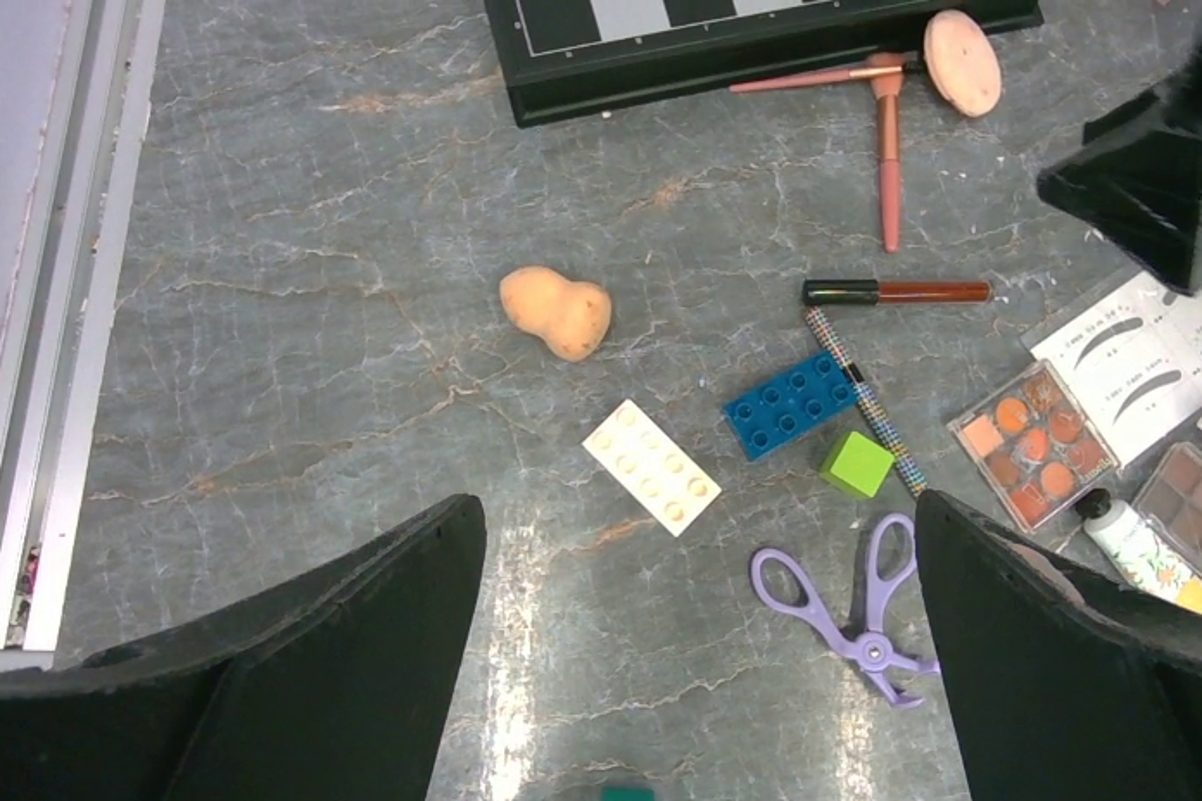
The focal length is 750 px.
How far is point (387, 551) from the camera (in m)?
0.11
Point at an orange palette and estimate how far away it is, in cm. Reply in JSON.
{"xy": [1031, 444], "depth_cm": 39.4}
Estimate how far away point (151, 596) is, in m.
0.34
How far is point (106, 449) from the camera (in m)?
0.35
